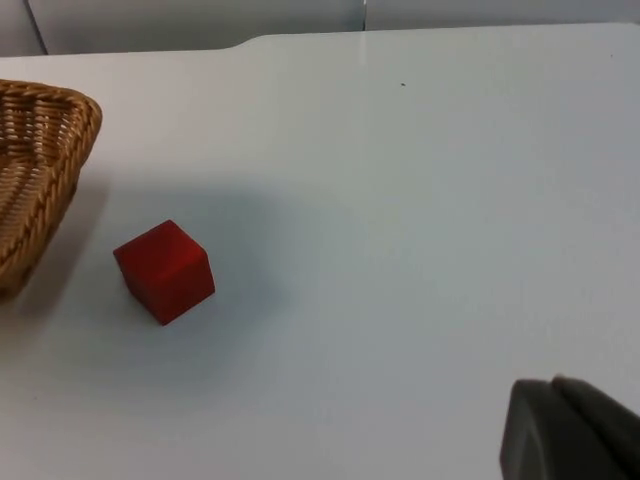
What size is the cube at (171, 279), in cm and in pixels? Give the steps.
Physical span ~ 6.7 cm
Edges: (144, 233), (189, 308)
Span in pixels = sqrt((189 - 144)**2 + (308 - 233)**2) = 87 px
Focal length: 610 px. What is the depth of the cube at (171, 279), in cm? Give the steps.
Distance = focal length * physical span / span in pixels = 610 * 6.7 / 87 = 47.0 cm
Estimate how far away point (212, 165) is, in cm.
60.1
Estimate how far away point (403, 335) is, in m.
0.458
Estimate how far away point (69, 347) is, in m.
0.459
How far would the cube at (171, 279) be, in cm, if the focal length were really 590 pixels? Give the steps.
Distance = focal length * physical span / span in pixels = 590 * 6.7 / 87 = 45.4 cm
